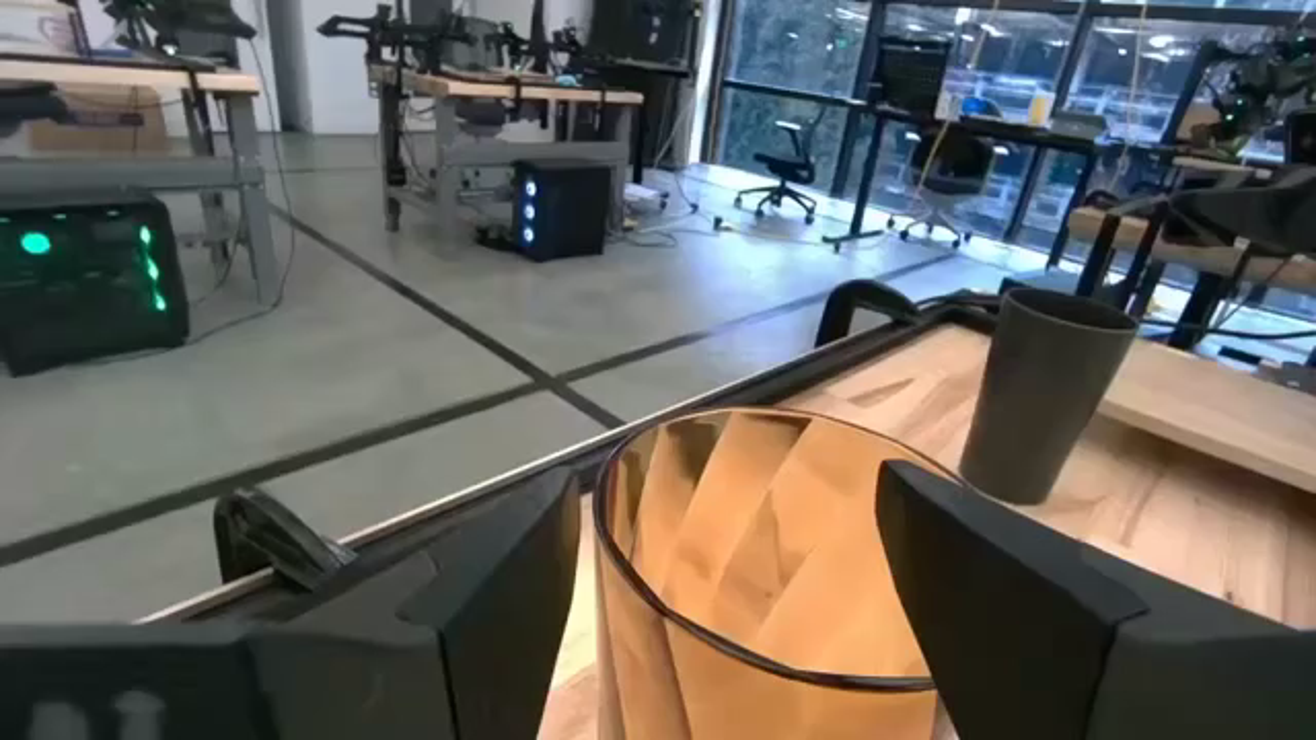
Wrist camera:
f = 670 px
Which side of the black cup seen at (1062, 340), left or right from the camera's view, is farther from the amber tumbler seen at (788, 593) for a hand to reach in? right
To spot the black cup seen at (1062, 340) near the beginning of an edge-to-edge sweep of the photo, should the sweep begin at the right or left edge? right
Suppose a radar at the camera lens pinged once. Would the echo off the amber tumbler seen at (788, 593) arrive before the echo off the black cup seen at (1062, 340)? yes
